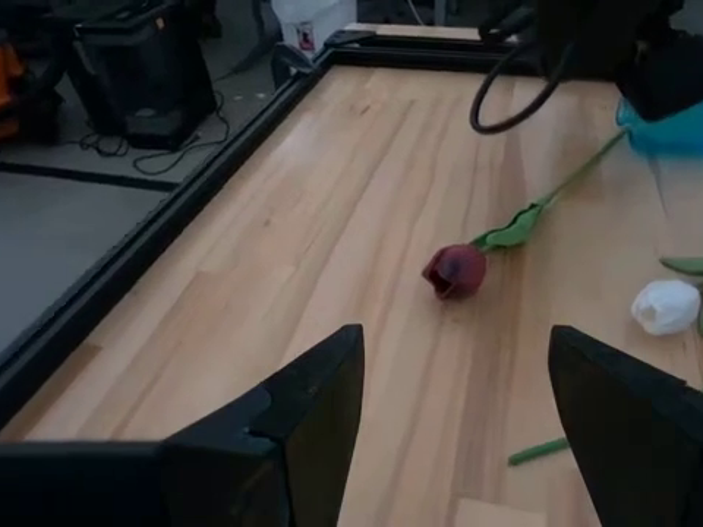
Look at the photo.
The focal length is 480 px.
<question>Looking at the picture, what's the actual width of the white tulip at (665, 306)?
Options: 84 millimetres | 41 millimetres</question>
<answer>41 millimetres</answer>
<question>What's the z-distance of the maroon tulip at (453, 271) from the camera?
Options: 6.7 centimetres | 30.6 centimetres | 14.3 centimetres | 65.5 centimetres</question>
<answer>30.6 centimetres</answer>
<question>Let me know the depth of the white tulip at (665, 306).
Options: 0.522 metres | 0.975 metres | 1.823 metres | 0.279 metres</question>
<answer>0.279 metres</answer>
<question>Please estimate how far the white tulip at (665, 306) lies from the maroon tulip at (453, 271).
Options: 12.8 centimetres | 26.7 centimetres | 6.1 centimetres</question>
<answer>12.8 centimetres</answer>
